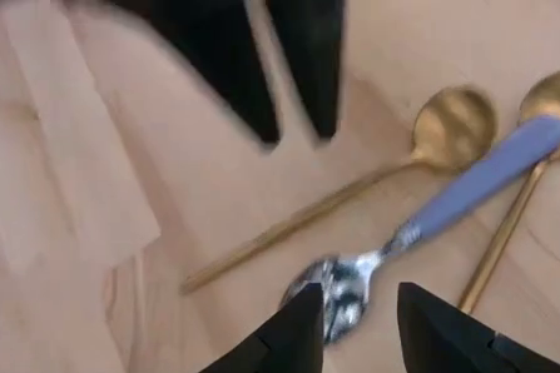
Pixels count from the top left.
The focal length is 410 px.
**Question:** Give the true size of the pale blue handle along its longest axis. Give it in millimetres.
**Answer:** 87 millimetres

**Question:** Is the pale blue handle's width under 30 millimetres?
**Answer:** yes

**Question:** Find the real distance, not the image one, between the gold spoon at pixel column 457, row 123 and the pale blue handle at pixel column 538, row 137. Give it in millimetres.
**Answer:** 37 millimetres

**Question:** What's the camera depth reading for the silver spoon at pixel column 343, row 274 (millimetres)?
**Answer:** 193 millimetres

